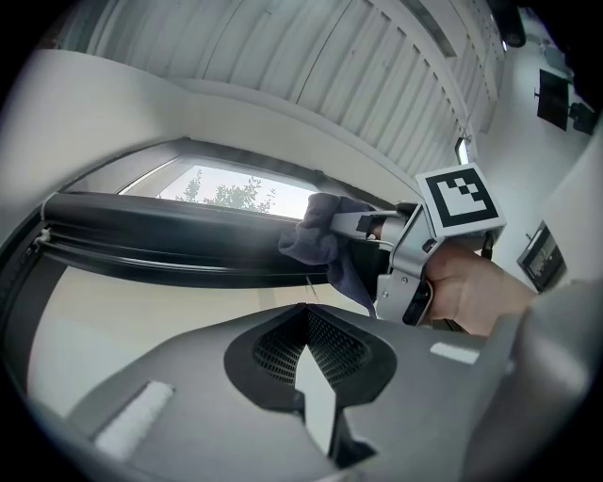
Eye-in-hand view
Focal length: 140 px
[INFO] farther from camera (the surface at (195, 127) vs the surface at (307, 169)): The surface at (307, 169).
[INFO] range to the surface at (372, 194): 140 cm.
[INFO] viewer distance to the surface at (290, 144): 87 cm.
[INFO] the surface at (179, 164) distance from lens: 59 cm.
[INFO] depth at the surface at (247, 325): 7 cm.
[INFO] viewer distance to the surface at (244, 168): 85 cm.
